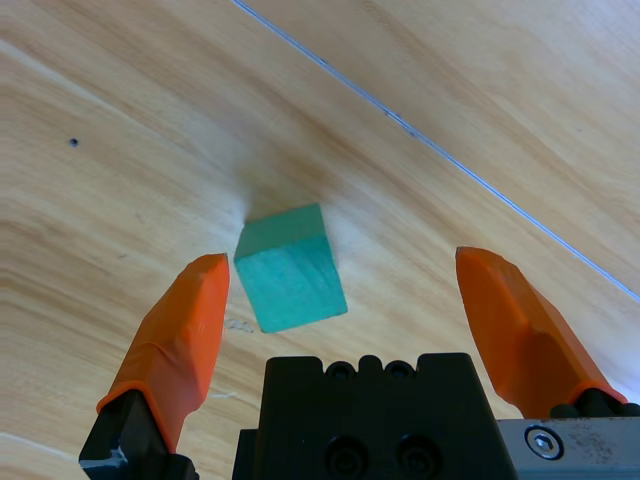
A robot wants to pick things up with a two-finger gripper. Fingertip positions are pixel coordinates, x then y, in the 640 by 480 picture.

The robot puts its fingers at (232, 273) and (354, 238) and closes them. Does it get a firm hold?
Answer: Yes

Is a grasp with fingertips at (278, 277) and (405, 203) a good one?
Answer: No

